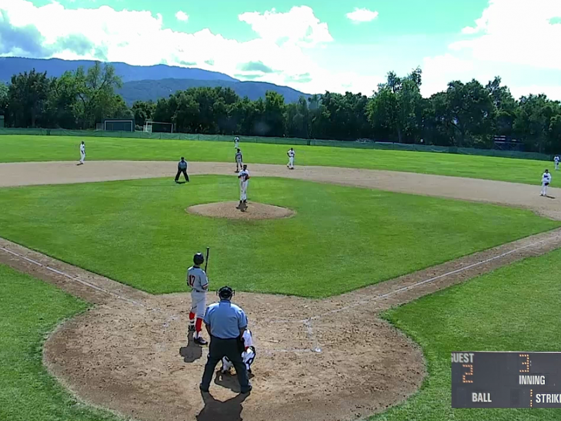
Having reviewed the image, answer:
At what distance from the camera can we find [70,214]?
2360 cm

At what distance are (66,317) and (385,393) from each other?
6.69m

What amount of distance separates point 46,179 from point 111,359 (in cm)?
2817

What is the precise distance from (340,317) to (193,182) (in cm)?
2450

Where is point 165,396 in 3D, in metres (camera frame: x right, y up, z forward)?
(-1.75, -2.83, 8.97)

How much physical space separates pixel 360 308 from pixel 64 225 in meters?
12.6

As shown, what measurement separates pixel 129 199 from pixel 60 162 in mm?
21391

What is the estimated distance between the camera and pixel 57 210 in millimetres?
24442

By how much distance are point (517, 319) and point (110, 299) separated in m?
9.03

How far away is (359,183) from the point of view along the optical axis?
39.3 metres

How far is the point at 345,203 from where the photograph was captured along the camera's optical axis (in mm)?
29332

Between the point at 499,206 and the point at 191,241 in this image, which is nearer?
the point at 191,241

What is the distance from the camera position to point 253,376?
32.0 feet

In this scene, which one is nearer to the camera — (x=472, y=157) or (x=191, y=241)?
(x=191, y=241)

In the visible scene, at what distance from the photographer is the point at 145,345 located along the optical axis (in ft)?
35.6

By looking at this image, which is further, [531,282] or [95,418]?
[531,282]

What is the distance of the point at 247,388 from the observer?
8987 millimetres

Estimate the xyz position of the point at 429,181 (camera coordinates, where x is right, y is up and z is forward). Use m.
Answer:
(10.61, 2.05, 42.70)

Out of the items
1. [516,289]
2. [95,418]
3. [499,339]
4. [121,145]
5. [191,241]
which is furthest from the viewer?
[121,145]

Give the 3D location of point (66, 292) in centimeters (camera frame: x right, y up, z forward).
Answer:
(-502, -193, 1377)

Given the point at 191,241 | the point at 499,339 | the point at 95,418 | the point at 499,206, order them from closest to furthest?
the point at 95,418 → the point at 499,339 → the point at 191,241 → the point at 499,206

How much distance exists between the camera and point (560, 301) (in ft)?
48.0

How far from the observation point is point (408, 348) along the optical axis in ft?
36.9
